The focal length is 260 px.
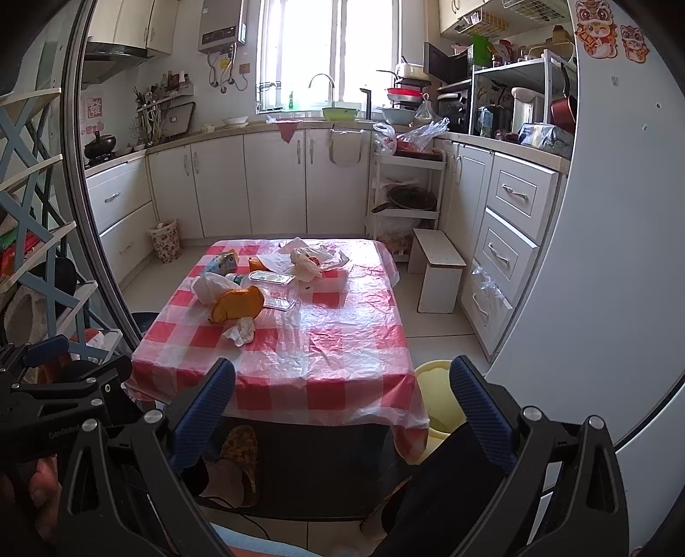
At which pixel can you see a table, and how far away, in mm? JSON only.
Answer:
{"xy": [343, 342], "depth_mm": 433}

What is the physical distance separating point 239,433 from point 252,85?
2140 millimetres

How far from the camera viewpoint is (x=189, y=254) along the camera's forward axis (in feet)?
5.149

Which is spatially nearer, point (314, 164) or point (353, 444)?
point (353, 444)

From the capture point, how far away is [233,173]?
1389 mm

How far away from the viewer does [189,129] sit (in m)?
1.547

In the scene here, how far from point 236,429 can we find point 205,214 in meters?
1.398

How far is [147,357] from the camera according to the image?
14.13 inches

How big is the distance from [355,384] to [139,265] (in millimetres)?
1699

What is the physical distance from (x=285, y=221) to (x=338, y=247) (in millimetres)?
968

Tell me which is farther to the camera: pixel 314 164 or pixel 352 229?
pixel 352 229

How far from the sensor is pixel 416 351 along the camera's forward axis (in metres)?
0.965

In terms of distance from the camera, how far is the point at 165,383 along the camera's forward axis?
1.130 ft

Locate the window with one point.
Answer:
[326, 50]

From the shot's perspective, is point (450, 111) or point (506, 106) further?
point (450, 111)

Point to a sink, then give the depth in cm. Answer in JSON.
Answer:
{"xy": [341, 113], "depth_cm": 127.1}

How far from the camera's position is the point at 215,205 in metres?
1.493

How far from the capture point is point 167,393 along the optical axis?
1.125 ft

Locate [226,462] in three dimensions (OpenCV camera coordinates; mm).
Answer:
(-283, 426, 489)

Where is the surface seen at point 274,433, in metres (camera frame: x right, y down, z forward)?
(-0.199, 0.427, 0.664)
